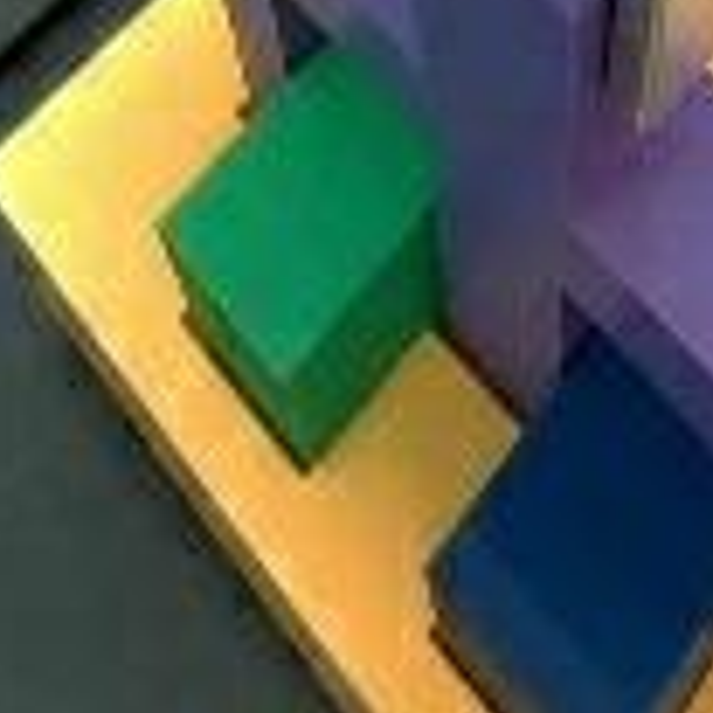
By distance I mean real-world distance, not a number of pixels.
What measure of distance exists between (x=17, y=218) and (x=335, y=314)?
90 millimetres

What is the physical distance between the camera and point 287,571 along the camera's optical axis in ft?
0.67

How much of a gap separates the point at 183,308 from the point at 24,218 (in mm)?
42

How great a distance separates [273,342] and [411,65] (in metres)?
0.05

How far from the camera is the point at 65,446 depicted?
285 millimetres

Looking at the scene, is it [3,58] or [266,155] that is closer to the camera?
[266,155]

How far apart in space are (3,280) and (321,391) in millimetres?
143

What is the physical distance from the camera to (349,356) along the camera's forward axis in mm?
199

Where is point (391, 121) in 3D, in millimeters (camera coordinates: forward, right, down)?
(202, 7, -33)

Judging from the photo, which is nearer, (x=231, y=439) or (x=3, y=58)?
(x=231, y=439)

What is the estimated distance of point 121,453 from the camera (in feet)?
0.93

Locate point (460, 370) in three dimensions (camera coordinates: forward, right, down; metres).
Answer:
(0.213, 0.021, 0.002)

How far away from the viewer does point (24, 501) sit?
0.28m

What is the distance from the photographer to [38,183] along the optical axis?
0.811 feet

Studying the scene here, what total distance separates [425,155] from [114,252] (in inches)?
2.96

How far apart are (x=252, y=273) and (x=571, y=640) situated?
0.248ft

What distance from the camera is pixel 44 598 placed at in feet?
0.89

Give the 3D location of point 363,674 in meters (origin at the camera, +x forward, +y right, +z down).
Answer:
(0.194, 0.002, 0.041)

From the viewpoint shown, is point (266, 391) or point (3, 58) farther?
point (3, 58)

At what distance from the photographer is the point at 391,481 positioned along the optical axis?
0.679ft

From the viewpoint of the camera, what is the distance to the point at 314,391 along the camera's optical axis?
195 millimetres
